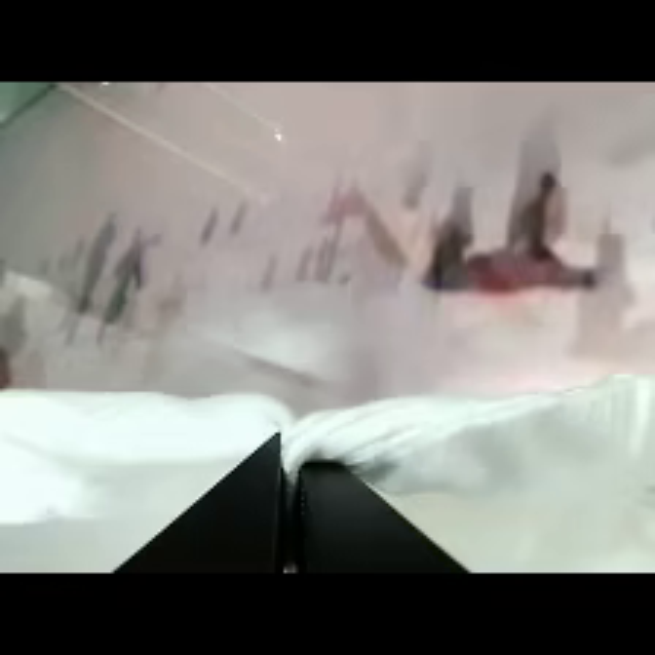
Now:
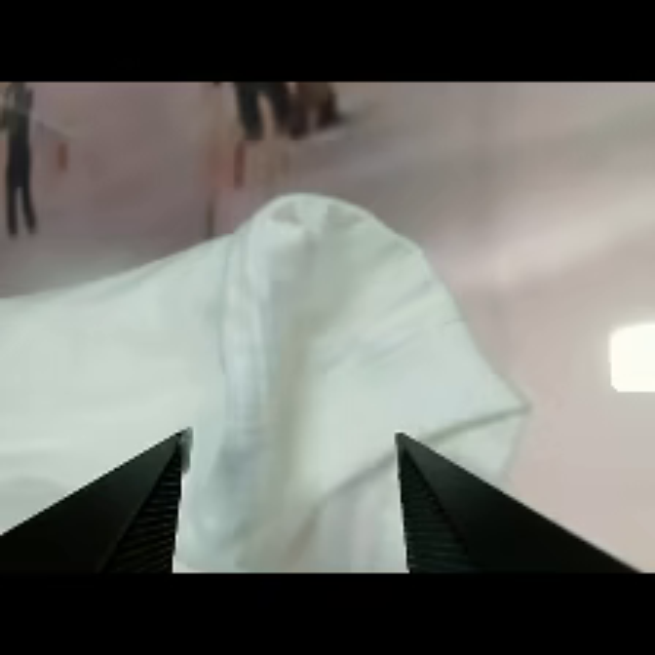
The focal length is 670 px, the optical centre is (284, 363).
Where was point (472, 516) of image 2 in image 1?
on the gripper
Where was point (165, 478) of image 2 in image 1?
on the gripper
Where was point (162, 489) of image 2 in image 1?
on the gripper
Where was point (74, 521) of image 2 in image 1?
on the gripper
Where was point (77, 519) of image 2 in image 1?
on the gripper
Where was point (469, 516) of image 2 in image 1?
on the gripper
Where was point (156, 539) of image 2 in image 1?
on the gripper
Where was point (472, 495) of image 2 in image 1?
on the gripper
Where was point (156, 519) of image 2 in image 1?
on the gripper
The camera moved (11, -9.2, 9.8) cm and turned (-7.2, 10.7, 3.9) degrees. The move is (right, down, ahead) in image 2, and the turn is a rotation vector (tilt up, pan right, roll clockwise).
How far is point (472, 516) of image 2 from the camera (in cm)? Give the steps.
Match in image 1: it moves with the camera, so can't triangulate
Depth ~ 14.9 cm
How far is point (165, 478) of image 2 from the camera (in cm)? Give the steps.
Match in image 1: it moves with the camera, so can't triangulate
Depth ~ 18.1 cm
